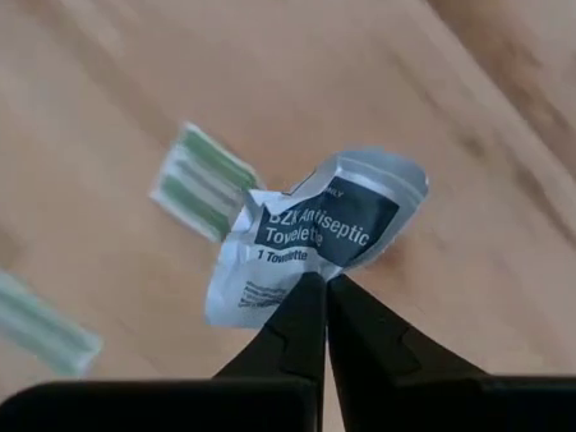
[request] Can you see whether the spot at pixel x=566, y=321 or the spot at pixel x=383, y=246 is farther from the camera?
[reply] spot at pixel x=566, y=321
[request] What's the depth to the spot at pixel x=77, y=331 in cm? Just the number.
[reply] 19.8
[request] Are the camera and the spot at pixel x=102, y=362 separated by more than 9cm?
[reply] yes
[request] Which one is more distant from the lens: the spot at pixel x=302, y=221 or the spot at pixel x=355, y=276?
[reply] spot at pixel x=355, y=276
